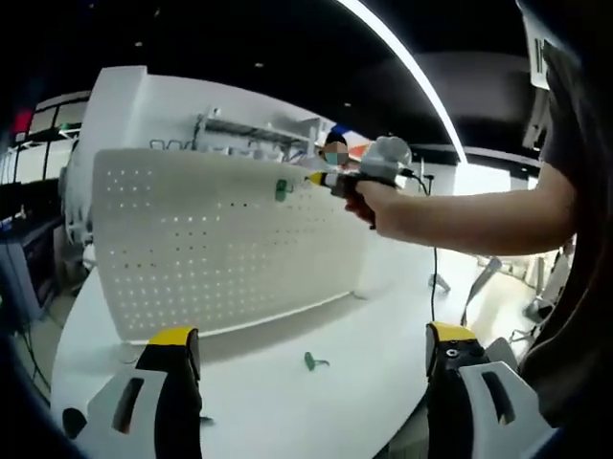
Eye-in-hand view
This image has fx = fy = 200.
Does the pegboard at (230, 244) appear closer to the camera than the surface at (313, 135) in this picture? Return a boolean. True
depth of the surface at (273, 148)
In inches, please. 116.2 inches, roughly.
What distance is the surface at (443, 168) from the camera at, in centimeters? 452.5 centimeters.
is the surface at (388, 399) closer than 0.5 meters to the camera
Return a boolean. True
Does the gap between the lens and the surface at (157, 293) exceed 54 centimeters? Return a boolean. False
